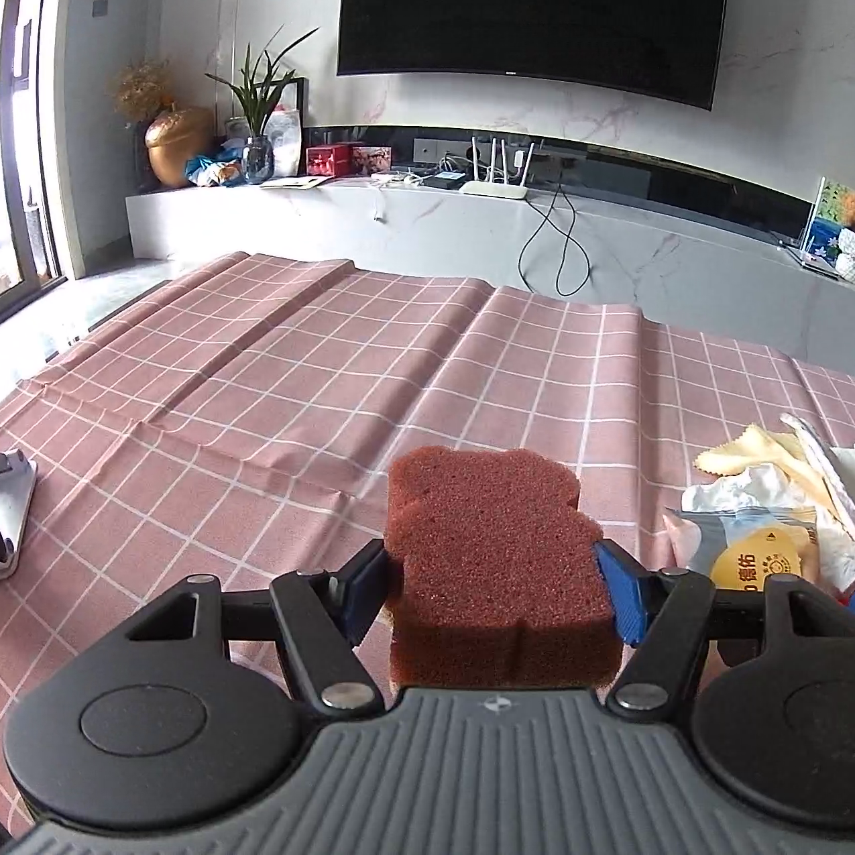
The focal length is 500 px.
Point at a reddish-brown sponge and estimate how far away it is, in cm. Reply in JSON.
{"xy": [499, 602], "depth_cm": 11.7}
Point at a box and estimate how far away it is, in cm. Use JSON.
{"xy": [332, 160], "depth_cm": 149.1}
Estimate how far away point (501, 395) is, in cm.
36.1
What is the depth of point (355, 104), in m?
1.431
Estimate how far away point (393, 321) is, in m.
0.439
